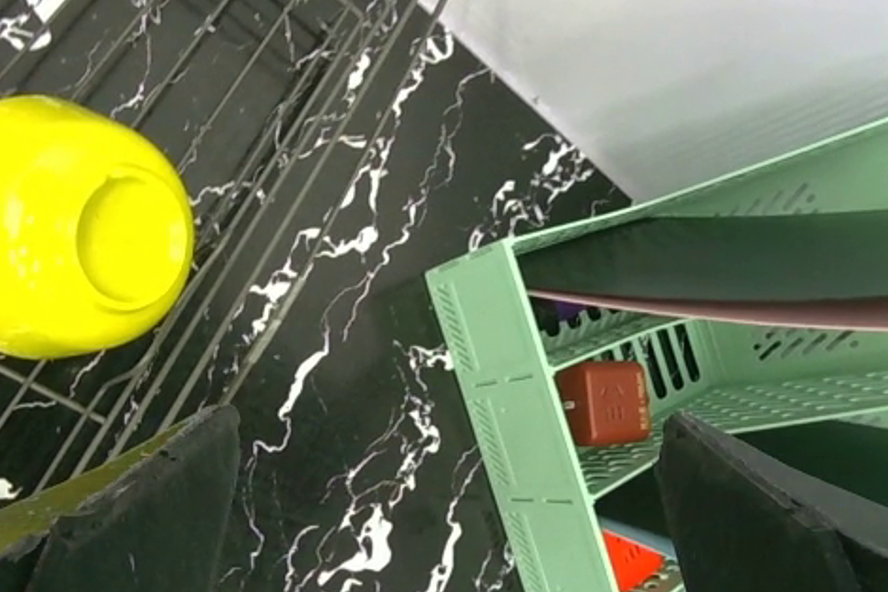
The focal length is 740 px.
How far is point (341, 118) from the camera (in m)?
0.488
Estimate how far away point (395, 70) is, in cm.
51.9
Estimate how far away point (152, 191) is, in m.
0.307
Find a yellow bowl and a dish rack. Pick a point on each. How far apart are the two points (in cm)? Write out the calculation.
Yellow bowl: pixel (53, 222), depth: about 27.6 cm
Dish rack: pixel (191, 4), depth: about 44.3 cm
Offset in the image plane: about 15.6 cm
Depth offset = 44.3 - 27.6 = 16.7 cm
Distance = sqrt(offset in the image plane^2 + depth offset^2) = sqrt(15.6^2 + 16.7^2) = 22.9 cm
